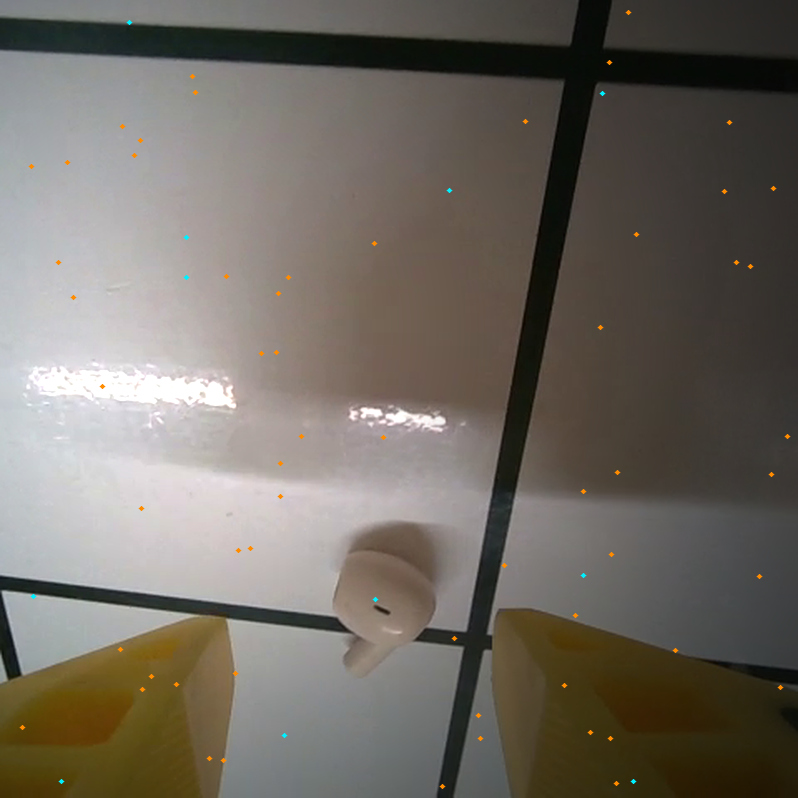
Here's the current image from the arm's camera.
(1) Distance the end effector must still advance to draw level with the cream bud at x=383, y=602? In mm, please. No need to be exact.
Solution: 22 millimetres
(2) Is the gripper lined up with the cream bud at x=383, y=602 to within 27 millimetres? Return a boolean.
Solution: true
